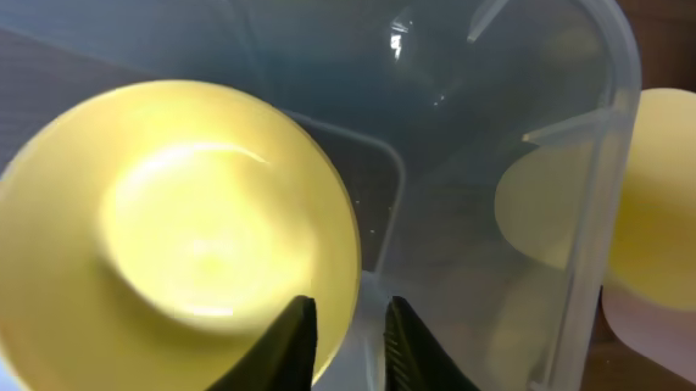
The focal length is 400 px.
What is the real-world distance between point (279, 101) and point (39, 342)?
0.143 m

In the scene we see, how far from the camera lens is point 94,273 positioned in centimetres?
13.6

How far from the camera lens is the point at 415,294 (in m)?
0.211

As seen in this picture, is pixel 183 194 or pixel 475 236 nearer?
pixel 183 194

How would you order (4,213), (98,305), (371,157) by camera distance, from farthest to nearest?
(371,157) > (98,305) > (4,213)

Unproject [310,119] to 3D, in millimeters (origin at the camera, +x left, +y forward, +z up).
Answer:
(20, 211, 41)

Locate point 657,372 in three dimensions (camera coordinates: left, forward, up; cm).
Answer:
(-17.2, 22.1, -9.8)

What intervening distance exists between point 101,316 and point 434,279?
15.2cm

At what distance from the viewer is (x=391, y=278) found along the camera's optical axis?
0.691ft

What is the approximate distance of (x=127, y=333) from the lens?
138mm

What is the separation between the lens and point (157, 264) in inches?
5.65

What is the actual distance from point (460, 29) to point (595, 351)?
196mm

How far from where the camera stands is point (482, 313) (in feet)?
0.702

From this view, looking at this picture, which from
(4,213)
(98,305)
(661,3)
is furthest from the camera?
(661,3)

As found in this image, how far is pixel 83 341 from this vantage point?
13.0 centimetres

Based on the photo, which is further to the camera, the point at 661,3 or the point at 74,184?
the point at 661,3

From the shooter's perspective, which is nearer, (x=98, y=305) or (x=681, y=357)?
(x=98, y=305)

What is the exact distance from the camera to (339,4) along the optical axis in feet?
0.723

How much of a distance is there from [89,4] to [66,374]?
0.184 m

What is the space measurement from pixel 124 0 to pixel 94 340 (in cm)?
17.4

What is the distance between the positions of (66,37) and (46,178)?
0.406 ft

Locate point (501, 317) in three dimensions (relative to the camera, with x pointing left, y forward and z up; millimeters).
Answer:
(-83, 215, -66)

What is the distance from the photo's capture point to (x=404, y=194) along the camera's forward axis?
21.5 centimetres
